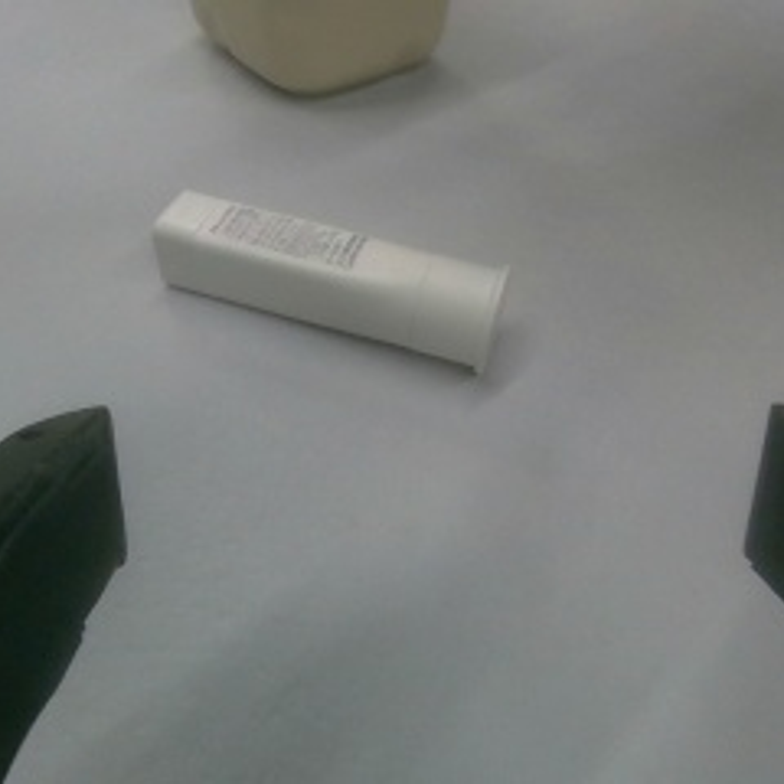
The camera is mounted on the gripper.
Who's closer to the camera, the beige cup or the white tube?
The white tube is closer to the camera.
How long is the white tube please? Answer in cm.
8.8 cm or so.
For a two-finger grasp, how wide is the white tube? Answer in cm.
I'd estimate 2.4 cm.
What is the Euclidean distance between the white tube near column 328, row 276 and the beige cup near column 318, row 40? Answer in cm.
Looks like 11.3 cm.
